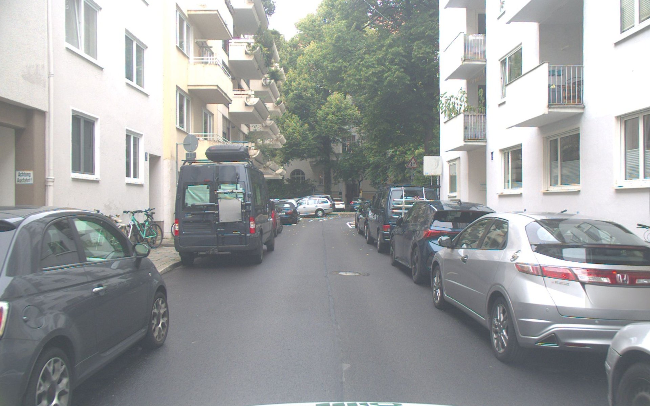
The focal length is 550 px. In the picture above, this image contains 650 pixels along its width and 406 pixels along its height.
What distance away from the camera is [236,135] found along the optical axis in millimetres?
33256

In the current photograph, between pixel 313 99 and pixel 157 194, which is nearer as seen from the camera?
pixel 157 194

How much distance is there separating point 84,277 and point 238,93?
27.2 meters

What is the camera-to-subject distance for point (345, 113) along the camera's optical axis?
56.1 meters

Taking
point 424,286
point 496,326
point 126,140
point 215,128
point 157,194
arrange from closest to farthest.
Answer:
point 496,326 < point 424,286 < point 126,140 < point 157,194 < point 215,128

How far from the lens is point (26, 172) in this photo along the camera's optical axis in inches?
427

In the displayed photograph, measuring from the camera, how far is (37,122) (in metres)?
10.9

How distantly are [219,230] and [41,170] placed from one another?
12.6ft

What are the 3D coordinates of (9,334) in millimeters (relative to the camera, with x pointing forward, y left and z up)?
(3248, 1903, -760)

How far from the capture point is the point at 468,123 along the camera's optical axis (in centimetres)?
1873

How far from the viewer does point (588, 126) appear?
11.9 m

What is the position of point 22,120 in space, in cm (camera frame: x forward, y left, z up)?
(1060, 597, 146)

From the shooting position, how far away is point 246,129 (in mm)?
37374

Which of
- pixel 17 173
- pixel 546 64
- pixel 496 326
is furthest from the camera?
pixel 546 64

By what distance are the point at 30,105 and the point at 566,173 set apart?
39.0 feet

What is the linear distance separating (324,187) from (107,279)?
67.1 m

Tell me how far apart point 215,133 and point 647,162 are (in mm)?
20519

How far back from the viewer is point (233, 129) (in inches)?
1259

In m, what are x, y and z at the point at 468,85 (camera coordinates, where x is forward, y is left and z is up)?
(21.02, -5.33, 4.21)

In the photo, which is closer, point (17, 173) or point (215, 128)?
point (17, 173)

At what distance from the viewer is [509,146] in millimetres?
16640

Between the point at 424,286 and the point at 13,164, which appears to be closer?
the point at 424,286

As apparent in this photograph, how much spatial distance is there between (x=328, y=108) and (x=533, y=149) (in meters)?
42.9
